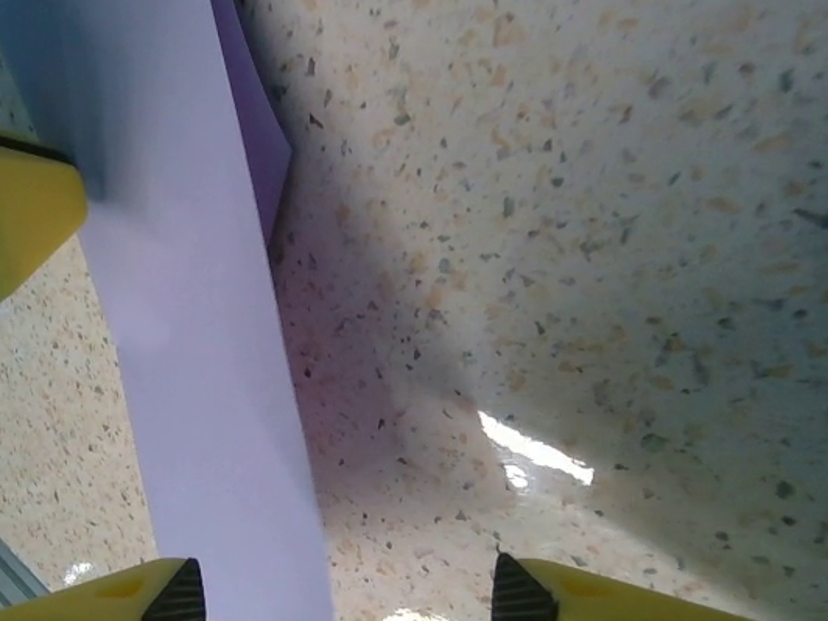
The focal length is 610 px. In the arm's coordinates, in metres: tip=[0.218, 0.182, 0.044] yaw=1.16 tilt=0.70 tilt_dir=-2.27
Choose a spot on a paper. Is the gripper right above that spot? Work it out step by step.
Paper: pixel (117, 66)
Spot straight below the gripper: (467, 492)
Error right in the picture ≈ -0.103 m
Error up in the picture ≈ 0.091 m
Picture right, in the arm's axes = (cos(yaw), sin(yaw)) = (cos(1.16), sin(1.16)) = (0.399, 0.917)
Picture up, in the arm's axes = (-sin(yaw), cos(yaw)) = (-0.917, 0.399)
Move = error right × picture right + error up × picture up = -0.103 × (0.399, 0.917) + 0.091 × (-0.917, 0.399) = (-0.125, -0.058) m
New position = tip + move = (0.218, 0.182) + (-0.125, -0.058) = (0.093, 0.124) m
Distance to move = √((-0.125)² + (-0.058)²) = 0.138 m
Lined up (within 0.02 m)? 0.138 ≥ 0.02, so no
